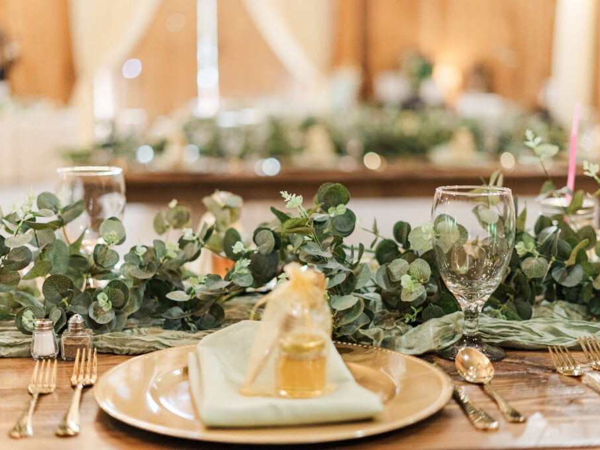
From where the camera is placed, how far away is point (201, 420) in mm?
658

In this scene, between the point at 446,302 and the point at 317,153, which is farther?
the point at 317,153

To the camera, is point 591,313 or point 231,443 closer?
point 231,443

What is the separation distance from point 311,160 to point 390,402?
3.08 m

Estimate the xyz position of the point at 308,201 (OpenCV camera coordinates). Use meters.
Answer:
(0.04, -0.11, 3.27)

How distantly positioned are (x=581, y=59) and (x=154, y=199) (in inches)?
308

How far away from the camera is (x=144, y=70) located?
29.7ft

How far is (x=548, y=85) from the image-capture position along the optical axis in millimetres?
9330

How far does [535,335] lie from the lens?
0.94 metres

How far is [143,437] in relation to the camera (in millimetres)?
671

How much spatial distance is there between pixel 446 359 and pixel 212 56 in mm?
8671

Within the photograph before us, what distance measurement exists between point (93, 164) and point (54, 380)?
260 centimetres

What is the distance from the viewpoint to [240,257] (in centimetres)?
100

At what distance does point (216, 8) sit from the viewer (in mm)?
9166

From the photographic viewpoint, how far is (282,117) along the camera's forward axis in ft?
16.0

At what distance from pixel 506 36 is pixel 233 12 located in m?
3.57

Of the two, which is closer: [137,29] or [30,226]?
[30,226]

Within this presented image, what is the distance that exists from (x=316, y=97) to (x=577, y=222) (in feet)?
27.3

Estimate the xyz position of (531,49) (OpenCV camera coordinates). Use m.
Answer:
(3.04, -2.31, 9.63)

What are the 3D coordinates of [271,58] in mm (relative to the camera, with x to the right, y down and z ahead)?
(-359, -2106, 9348)

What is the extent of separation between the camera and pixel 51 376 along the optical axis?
0.82 m

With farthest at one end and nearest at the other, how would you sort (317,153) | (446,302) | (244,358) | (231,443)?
(317,153) > (446,302) > (244,358) > (231,443)

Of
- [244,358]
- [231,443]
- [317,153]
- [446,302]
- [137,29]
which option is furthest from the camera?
[137,29]
